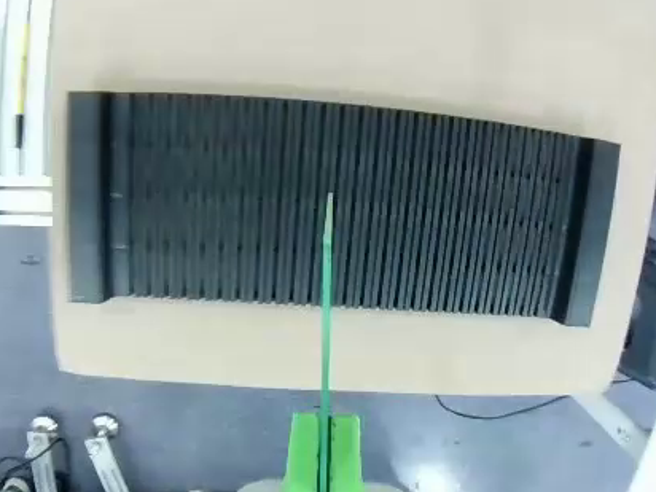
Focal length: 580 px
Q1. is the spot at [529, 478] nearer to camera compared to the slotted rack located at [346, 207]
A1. No

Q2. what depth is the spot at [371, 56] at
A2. I'd estimate 0.485 m.

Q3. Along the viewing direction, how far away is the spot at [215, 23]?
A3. Somewhere near 0.464 m.

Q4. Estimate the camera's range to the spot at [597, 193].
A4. 0.487 m or so.

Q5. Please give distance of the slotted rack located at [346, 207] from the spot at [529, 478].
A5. That's roughly 1.573 m.

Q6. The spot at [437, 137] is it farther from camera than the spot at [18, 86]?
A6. No

